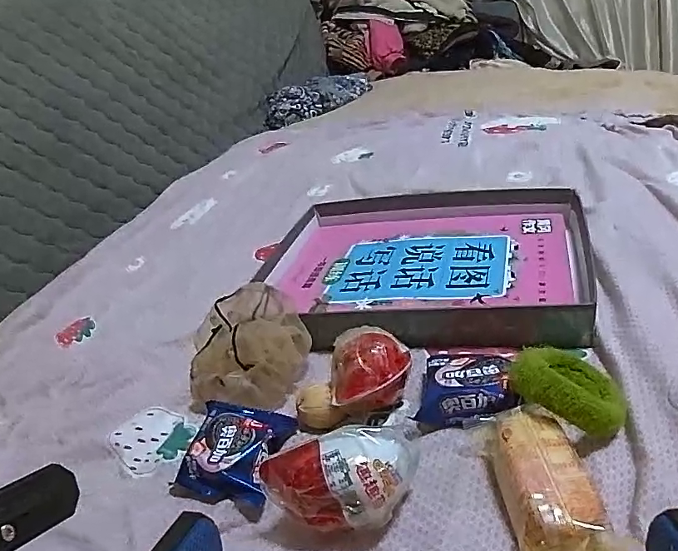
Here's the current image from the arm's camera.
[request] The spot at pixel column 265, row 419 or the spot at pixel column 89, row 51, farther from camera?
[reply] the spot at pixel column 89, row 51
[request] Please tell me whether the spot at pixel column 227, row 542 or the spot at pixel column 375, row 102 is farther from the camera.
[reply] the spot at pixel column 375, row 102
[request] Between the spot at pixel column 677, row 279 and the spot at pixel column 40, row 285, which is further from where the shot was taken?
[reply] the spot at pixel column 40, row 285
